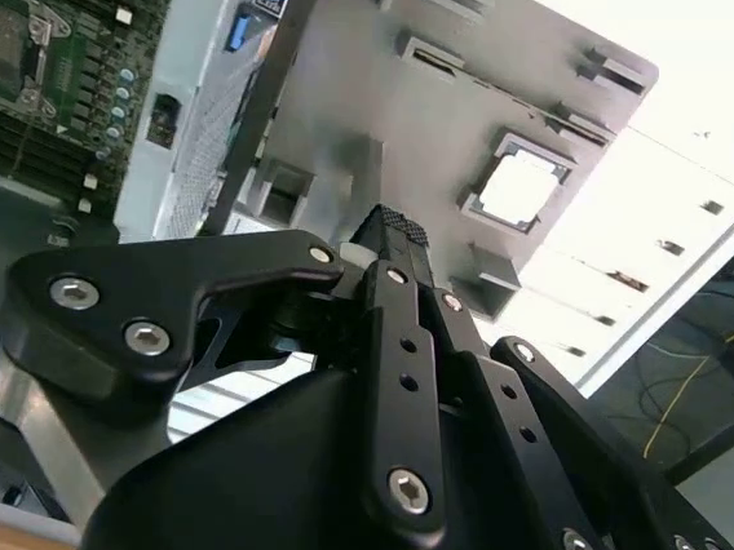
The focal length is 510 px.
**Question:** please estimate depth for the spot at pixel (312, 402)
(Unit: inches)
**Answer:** 3.3 inches

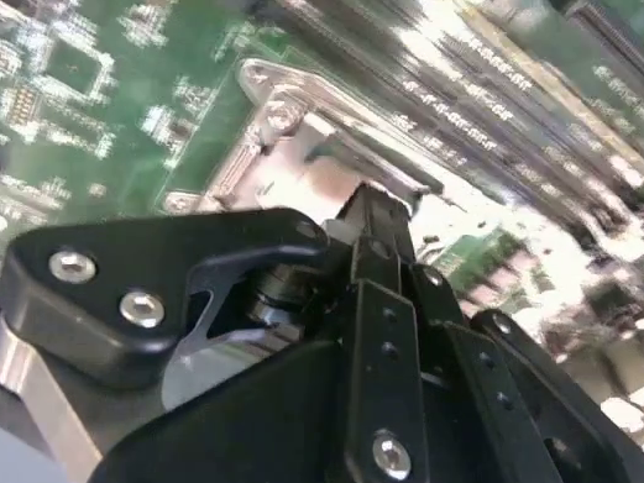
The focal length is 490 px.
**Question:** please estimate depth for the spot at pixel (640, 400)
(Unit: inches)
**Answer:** 7.9 inches

